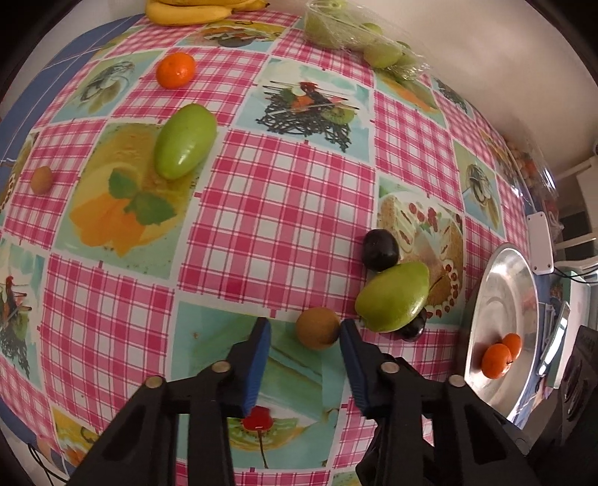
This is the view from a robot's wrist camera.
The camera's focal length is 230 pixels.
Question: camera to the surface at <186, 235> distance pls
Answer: Along the camera's viewing axis, the surface at <186, 235> is 5.1 inches out.

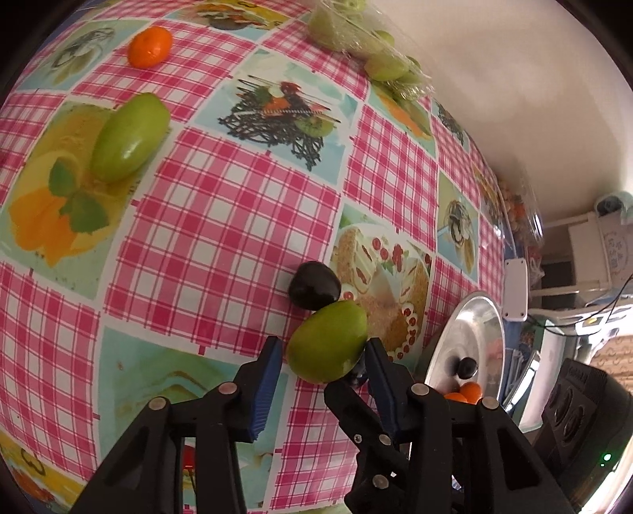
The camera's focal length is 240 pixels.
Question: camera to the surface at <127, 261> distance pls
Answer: Along the camera's viewing axis, the surface at <127, 261> is 3.9 inches out.

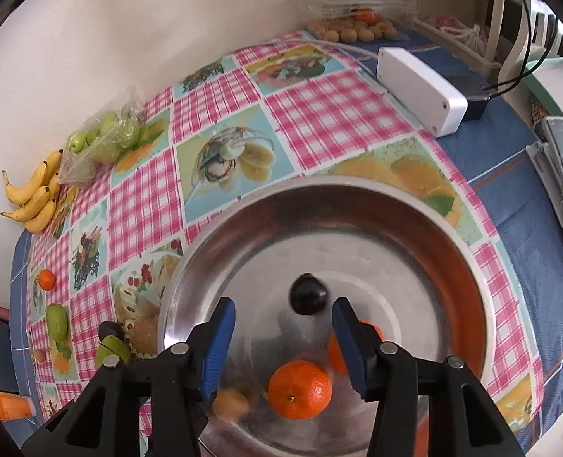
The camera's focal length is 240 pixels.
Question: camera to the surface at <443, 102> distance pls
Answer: Along the camera's viewing axis, the surface at <443, 102> is 6.0 inches out.

